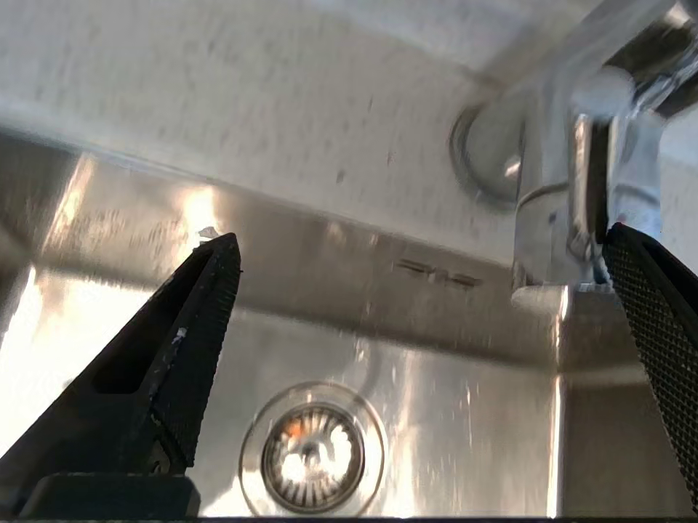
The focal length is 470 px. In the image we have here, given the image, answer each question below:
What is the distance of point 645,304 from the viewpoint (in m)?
0.095

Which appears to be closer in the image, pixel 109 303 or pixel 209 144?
pixel 209 144

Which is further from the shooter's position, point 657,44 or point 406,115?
point 406,115

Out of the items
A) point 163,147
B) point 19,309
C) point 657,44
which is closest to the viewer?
point 657,44

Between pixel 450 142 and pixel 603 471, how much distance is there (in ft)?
1.137

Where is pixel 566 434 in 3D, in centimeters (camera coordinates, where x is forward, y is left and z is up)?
(44.4, -21.1, -16.8)

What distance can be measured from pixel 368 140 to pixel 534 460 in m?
0.375

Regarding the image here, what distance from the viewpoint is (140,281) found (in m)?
0.355

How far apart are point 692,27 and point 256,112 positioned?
0.147 m

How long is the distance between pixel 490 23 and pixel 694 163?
15.6 cm

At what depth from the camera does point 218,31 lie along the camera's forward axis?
0.193 m

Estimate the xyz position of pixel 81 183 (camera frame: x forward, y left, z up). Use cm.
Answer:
(21.4, 11.6, 3.4)

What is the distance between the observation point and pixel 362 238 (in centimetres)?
21.7

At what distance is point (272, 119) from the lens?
19.4 cm

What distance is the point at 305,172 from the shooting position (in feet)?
0.639

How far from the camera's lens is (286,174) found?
0.192 meters

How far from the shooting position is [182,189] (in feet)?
0.650

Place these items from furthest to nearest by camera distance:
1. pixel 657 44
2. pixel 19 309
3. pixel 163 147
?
pixel 19 309
pixel 163 147
pixel 657 44

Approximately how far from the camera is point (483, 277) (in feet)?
0.802

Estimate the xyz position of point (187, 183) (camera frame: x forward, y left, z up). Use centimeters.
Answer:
(19.1, 6.3, 3.1)

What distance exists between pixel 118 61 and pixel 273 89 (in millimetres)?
56

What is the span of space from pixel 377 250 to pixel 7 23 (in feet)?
0.531

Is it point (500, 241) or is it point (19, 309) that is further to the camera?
point (19, 309)
